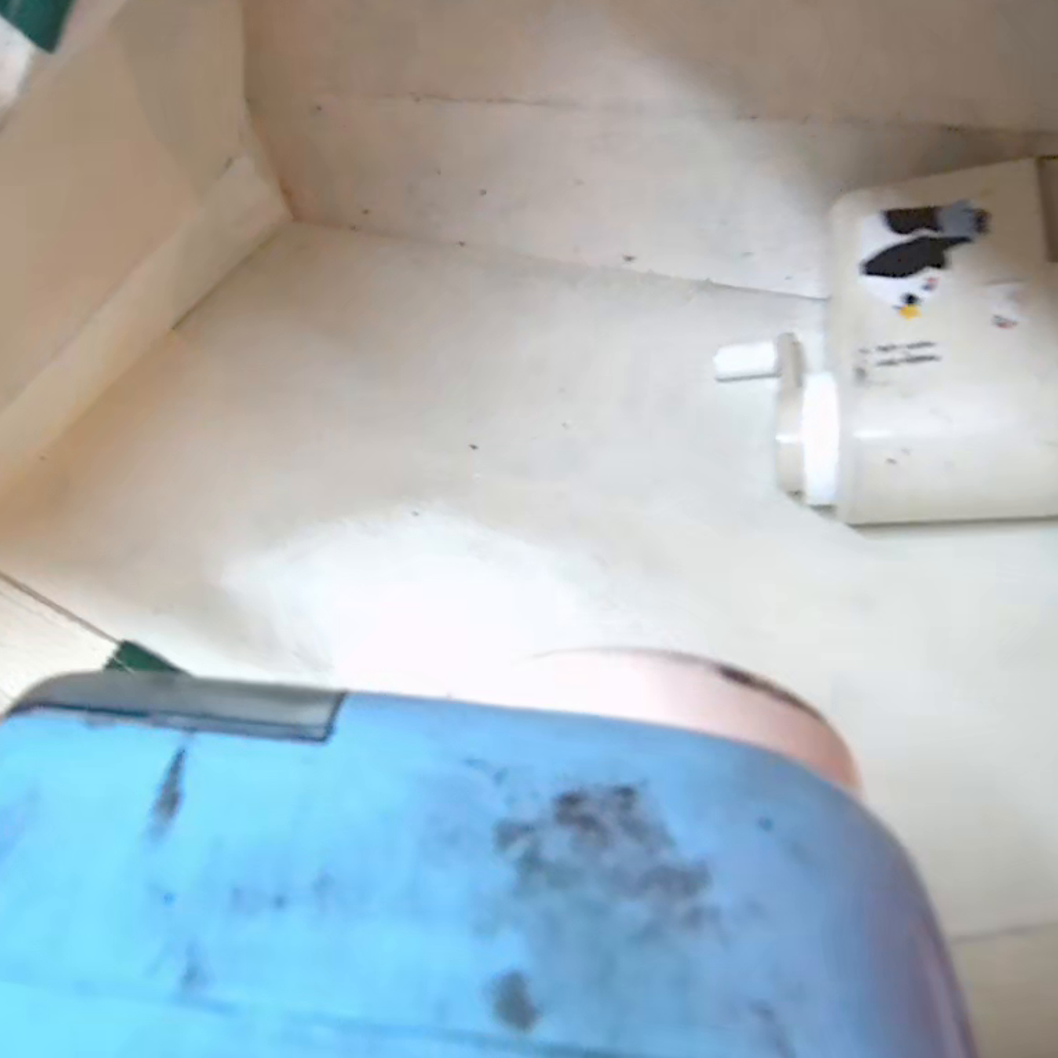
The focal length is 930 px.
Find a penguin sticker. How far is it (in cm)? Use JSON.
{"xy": [922, 232], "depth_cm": 23.7}
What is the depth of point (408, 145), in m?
0.326
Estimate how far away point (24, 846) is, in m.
0.066
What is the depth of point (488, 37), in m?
0.286
